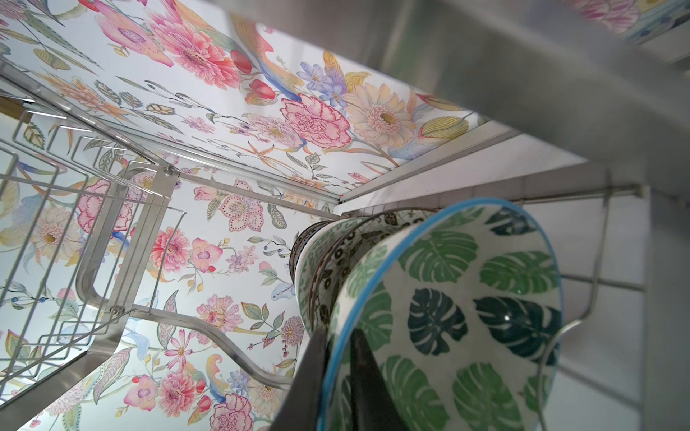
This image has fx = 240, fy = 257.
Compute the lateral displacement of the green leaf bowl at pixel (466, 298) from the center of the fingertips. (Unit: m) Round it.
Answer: 0.07 m to the right
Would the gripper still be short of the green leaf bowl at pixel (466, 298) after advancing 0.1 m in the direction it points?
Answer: no
